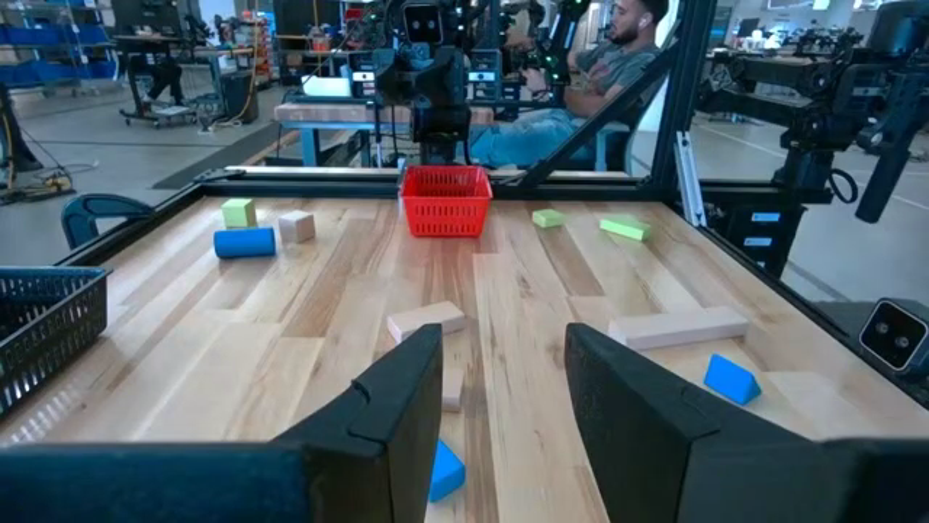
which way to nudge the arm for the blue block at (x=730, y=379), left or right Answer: right
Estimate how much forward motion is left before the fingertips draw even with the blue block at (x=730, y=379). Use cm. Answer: around 19.6 cm
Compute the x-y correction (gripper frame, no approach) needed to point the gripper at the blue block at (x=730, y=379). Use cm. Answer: right: 18.1 cm / down: 13.9 cm
